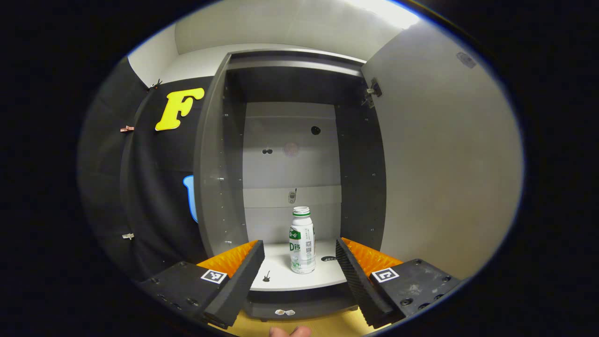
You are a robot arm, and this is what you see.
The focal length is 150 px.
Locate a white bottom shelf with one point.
(318, 278)
